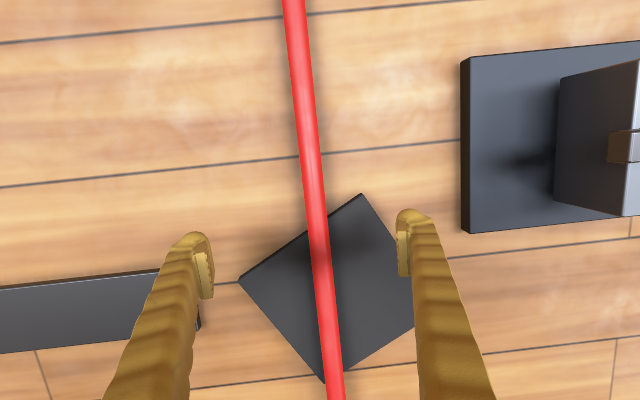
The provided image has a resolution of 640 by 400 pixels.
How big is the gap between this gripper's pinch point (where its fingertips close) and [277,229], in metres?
0.068

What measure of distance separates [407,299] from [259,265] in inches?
6.03

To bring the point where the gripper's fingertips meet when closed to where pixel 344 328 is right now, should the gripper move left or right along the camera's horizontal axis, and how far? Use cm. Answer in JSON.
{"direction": "right", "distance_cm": 3.7}

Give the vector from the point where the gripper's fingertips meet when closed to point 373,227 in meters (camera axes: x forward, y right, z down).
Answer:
(0.052, 0.063, -0.008)

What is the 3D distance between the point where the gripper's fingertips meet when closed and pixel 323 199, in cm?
4.8

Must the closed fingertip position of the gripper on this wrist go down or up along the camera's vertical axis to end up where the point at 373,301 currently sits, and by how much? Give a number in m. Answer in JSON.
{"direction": "down", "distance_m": 0.068}

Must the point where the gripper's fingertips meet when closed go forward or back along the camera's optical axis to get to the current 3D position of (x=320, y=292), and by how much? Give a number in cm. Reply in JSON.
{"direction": "forward", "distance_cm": 3.9}

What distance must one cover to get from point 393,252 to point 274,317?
0.136 meters

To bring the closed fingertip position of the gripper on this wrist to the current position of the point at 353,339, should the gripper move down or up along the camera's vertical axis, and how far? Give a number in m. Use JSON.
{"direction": "down", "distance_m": 0.110}

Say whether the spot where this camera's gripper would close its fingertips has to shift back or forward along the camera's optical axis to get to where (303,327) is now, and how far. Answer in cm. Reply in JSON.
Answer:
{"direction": "forward", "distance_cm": 7.0}

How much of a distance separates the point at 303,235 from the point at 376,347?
14.5 centimetres

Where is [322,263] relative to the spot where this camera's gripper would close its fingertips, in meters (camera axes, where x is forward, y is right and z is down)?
(0.035, 0.014, 0.023)

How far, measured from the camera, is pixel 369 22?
0.257m

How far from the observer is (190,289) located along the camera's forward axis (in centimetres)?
15.7

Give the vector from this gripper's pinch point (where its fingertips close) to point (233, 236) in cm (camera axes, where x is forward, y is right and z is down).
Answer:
(6.0, -7.4, 0.1)

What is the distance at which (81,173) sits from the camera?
0.273m

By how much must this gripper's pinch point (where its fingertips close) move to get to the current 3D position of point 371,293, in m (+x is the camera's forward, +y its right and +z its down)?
(0.065, 0.064, 0.060)

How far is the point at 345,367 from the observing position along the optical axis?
312mm

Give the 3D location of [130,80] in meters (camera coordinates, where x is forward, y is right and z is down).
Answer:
(0.259, -0.167, -0.105)

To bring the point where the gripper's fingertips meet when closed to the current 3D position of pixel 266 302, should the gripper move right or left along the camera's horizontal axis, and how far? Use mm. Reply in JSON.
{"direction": "left", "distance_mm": 42}
